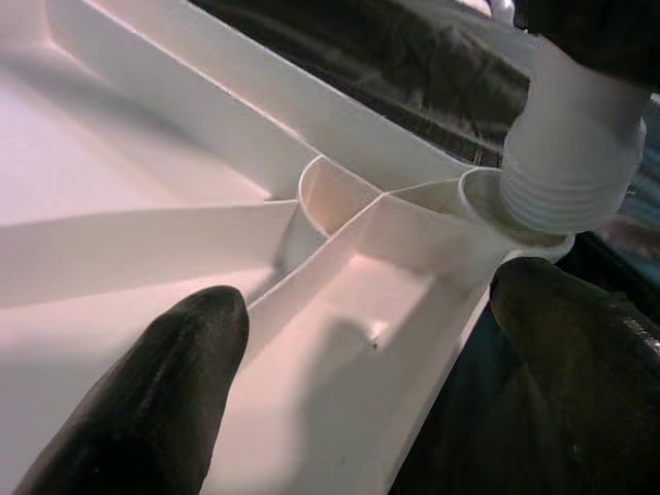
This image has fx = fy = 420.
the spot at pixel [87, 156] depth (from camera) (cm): 18
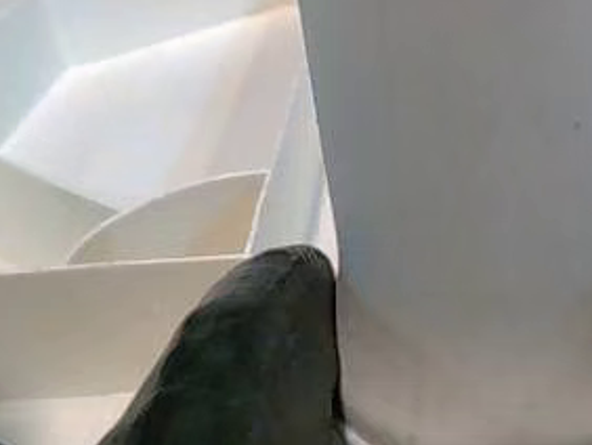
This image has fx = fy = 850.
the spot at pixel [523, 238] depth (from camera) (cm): 8
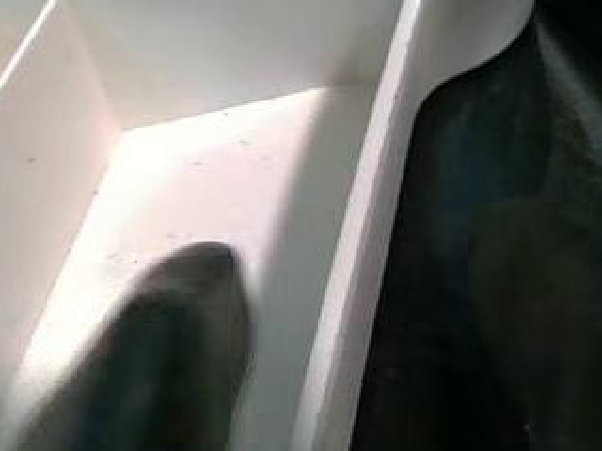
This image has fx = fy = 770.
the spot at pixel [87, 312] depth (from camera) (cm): 13
